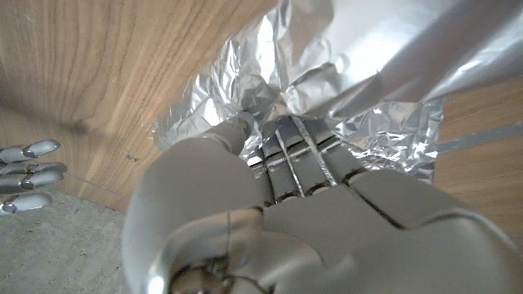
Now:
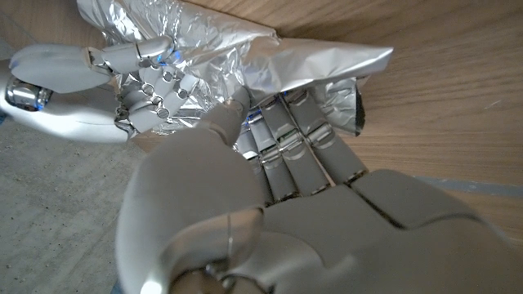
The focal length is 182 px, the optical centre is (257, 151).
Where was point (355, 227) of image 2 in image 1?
on the gripper
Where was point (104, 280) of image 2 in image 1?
out of view
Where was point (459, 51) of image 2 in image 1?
out of view
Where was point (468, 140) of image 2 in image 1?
out of view
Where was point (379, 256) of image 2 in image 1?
on the gripper
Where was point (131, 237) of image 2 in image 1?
on the gripper
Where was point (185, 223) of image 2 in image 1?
on the gripper
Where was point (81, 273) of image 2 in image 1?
out of view
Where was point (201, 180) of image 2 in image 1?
on the gripper
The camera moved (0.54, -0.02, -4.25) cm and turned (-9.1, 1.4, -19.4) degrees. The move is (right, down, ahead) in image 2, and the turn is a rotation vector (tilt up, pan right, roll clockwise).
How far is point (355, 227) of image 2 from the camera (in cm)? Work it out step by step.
In image 1: it moves with the camera, so can't triangulate
Depth: about 5.9 cm
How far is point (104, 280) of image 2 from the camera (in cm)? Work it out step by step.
In image 1: out of view, so can't triangulate
Depth: about 71.1 cm
